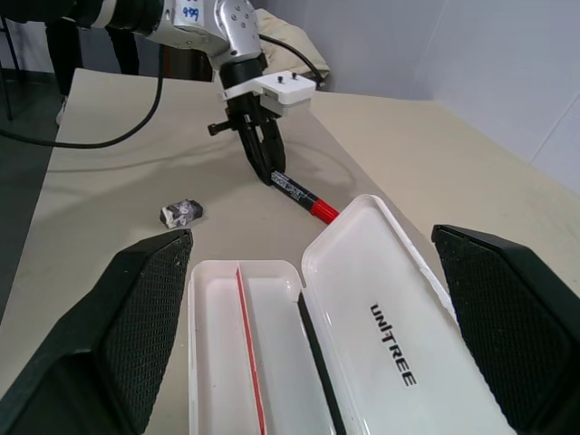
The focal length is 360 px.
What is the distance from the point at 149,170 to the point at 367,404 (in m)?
0.324

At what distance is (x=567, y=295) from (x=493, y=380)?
24mm

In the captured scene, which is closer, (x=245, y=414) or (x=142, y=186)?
(x=245, y=414)

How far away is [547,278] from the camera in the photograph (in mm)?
68

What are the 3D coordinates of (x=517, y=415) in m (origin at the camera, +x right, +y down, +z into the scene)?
(0.045, 0.039, 0.067)

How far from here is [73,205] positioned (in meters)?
0.335

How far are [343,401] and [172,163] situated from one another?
1.045 feet

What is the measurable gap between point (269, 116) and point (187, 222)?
5.88 inches

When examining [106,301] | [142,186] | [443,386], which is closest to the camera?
[106,301]

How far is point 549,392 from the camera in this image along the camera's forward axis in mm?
60

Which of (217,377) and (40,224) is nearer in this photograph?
(217,377)

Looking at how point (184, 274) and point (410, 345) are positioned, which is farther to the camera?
point (410, 345)

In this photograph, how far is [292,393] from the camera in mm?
229

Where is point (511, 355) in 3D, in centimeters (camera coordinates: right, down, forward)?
(4.5, 2.8, 6.9)

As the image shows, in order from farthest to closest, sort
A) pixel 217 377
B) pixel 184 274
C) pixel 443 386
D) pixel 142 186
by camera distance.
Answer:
pixel 142 186
pixel 217 377
pixel 443 386
pixel 184 274

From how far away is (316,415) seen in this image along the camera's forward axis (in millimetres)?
220

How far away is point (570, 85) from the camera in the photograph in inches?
25.11

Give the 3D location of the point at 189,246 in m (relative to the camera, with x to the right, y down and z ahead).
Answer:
(-0.028, 0.009, 0.103)

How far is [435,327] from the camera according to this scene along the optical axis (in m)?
0.200

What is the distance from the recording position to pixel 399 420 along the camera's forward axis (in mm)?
196

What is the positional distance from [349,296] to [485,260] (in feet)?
0.609

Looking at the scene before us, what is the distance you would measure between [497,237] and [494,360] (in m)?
0.027

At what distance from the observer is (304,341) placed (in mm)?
260
